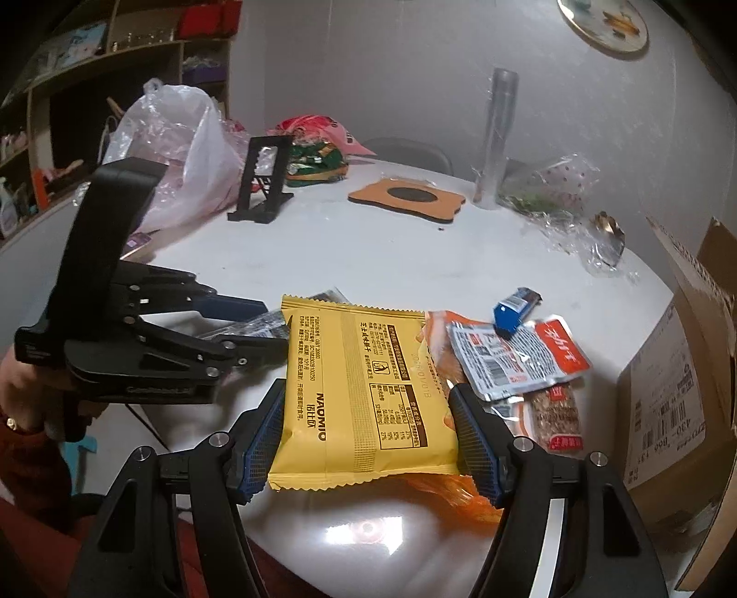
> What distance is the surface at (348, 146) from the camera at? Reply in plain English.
The distance between the camera and the surface at (348, 146) comes out to 670 millimetres.
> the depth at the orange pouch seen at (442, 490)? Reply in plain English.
Along the camera's viewing axis, the orange pouch seen at (442, 490) is 119 millimetres out.
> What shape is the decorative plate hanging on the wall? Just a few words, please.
Round, like a disc
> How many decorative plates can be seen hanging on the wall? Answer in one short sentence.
There is one decorative plate on the wall.
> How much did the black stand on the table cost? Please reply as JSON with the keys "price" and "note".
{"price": null, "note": "The photo doesn't show what the stand cost, so I can't tell."}
